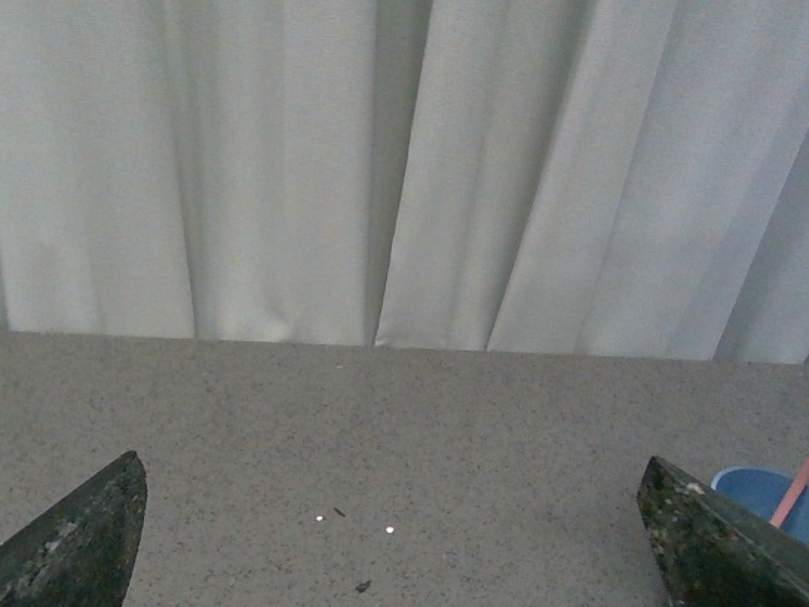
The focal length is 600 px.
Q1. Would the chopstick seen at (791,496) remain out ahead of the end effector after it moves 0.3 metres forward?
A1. No

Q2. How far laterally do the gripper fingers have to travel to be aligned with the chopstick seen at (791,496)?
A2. Right: 0.269 metres

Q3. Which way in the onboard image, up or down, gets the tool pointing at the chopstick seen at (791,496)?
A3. Down

